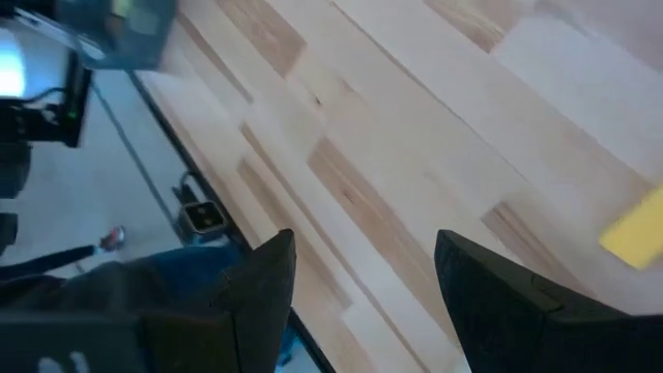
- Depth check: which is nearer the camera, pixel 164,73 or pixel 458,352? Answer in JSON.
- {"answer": "pixel 458,352"}
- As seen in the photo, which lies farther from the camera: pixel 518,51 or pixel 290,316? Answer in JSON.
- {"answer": "pixel 290,316"}
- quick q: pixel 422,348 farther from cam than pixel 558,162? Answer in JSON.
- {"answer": true}
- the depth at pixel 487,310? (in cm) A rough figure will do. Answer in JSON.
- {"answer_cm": 8}
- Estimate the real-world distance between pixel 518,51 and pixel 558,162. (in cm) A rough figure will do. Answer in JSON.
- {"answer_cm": 8}
